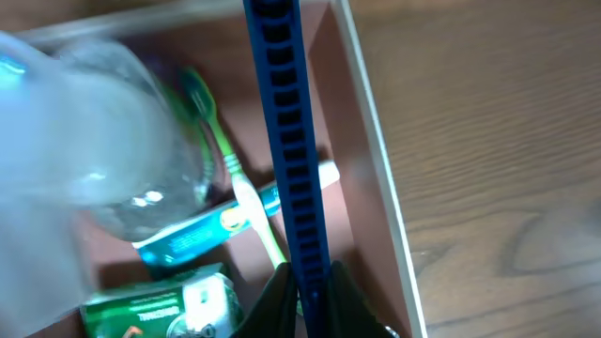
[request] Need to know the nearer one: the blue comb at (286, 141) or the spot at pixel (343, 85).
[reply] the blue comb at (286, 141)
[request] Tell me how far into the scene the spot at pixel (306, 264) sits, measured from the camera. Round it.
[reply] 8 cm
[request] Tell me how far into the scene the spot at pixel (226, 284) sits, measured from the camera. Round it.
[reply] 19 cm
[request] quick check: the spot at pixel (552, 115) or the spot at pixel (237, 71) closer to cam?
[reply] the spot at pixel (237, 71)
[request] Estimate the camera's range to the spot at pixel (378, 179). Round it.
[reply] 15 cm
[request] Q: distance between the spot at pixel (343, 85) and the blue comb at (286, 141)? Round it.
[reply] 10 cm
